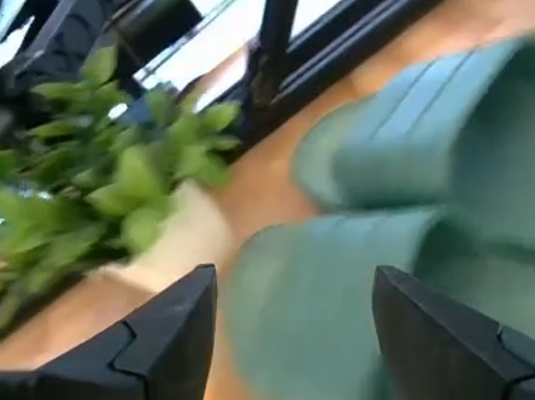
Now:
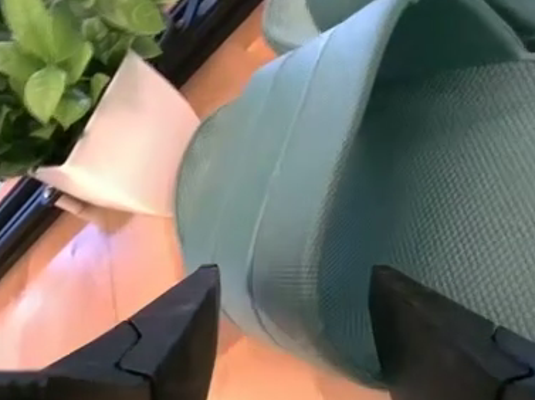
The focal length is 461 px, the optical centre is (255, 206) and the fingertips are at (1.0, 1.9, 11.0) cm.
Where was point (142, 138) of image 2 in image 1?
[187, 242]
